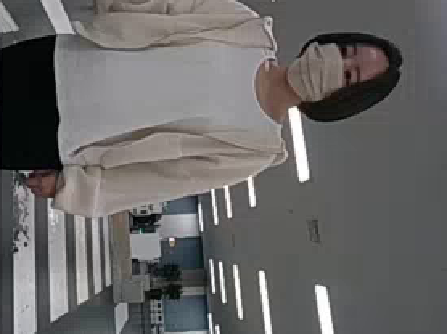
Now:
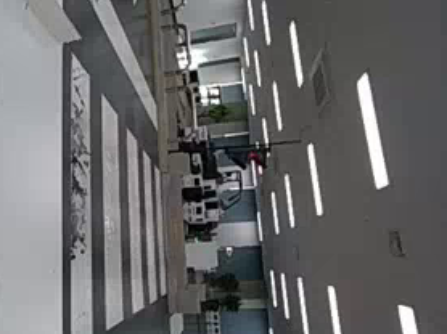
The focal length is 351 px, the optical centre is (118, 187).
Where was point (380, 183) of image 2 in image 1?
[302, 178]
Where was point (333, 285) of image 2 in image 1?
[263, 270]
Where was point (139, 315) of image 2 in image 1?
[83, 306]
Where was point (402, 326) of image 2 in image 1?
[318, 304]
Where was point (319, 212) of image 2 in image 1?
[252, 204]
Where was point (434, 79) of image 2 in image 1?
hidden
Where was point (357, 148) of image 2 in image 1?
[285, 145]
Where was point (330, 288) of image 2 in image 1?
[261, 273]
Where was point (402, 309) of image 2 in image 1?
[318, 288]
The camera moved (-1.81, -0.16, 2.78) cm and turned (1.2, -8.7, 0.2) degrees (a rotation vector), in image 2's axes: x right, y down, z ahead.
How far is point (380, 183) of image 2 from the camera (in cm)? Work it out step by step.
Match in image 1: (302, 178)
Lens distortion: small
Corrected for the turn = (302, 178) rotated by (-1.2, 8.7, -0.2) degrees = (376, 184)
Parallax in x = 376 - 380 = -4 px, too small to triangulate
Estimated depth ≈ 358.1 cm
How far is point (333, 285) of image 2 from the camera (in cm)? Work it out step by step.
Match in image 1: (263, 270)
Lens distortion: small
Corrected for the turn = (263, 270) rotated by (-1.2, 8.7, -0.2) degrees = (331, 284)
Parallax in x = 331 - 333 = -2 px, too small to triangulate
Estimated depth ≈ 547.0 cm
